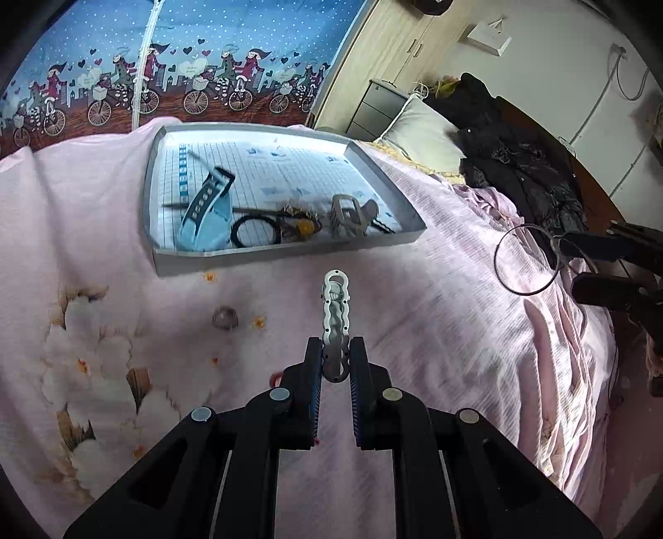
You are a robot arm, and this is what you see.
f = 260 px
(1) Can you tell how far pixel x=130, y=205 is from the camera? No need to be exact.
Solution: 195 mm.
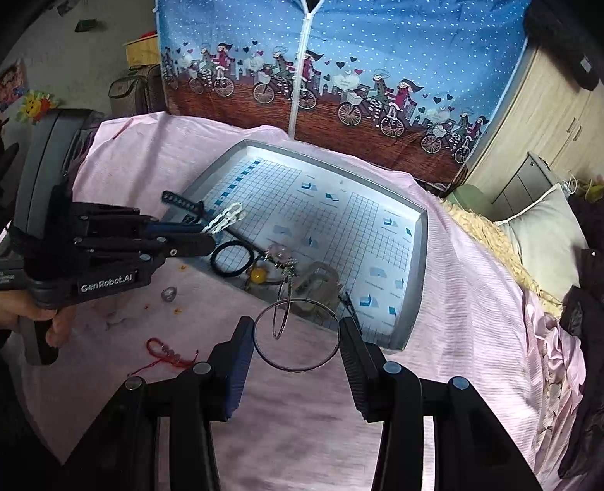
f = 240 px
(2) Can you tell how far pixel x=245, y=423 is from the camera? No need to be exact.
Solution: 195 mm.
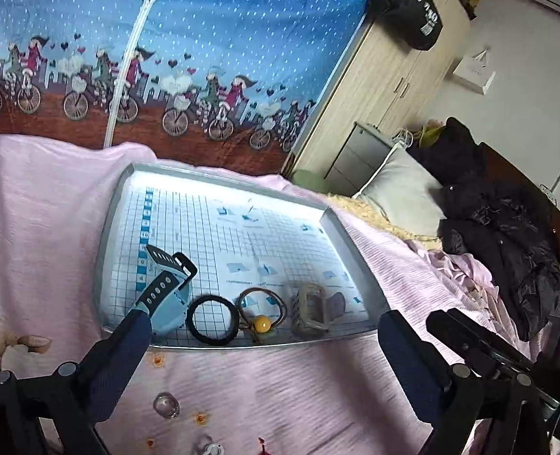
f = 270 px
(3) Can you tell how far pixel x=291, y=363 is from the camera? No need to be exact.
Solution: 253 mm.
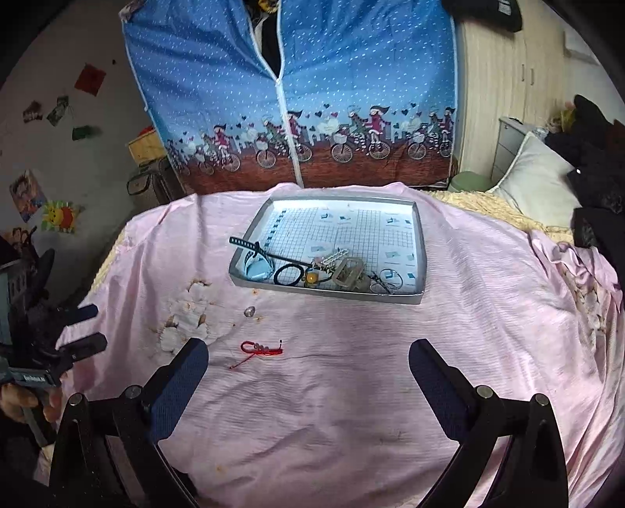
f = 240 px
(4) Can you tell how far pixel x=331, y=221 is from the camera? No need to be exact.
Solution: 529 mm.
